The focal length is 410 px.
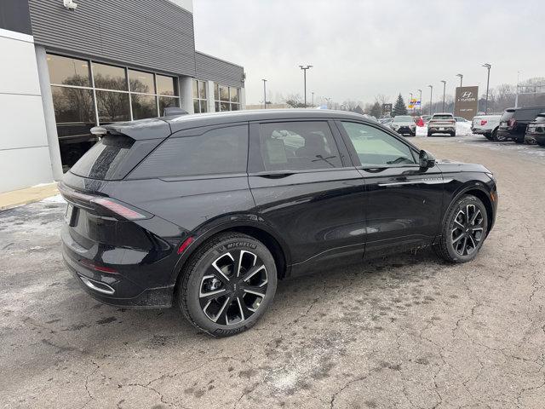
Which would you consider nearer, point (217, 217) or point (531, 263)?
point (217, 217)

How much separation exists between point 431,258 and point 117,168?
3590 mm

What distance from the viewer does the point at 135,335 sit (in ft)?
10.7

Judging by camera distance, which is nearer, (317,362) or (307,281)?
(317,362)

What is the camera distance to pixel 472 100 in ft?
204

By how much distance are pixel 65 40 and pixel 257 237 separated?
10.6 metres

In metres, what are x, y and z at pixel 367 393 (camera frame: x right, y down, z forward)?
(0.58, 1.16, 2.52)

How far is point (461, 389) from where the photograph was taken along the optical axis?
2.52 m

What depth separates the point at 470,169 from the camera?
454 centimetres

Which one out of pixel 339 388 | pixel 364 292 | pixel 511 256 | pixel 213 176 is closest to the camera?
pixel 339 388

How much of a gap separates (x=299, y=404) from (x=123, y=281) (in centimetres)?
142

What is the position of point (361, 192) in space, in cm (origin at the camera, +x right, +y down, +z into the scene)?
(81, -11, 373)

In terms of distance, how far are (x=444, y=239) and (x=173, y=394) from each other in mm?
3209

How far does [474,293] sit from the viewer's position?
3.84 m

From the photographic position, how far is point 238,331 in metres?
3.23

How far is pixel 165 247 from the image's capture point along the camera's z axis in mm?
2854

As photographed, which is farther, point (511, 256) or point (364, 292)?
point (511, 256)

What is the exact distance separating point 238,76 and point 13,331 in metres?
25.8

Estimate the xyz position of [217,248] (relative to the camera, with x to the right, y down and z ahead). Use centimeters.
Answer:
(-41, 32, 303)

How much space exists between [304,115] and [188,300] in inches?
74.7

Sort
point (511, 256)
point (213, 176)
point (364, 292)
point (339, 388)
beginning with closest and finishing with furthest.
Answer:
point (339, 388) → point (213, 176) → point (364, 292) → point (511, 256)

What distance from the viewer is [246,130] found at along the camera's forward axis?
339 centimetres

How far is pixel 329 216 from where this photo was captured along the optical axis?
11.7 ft
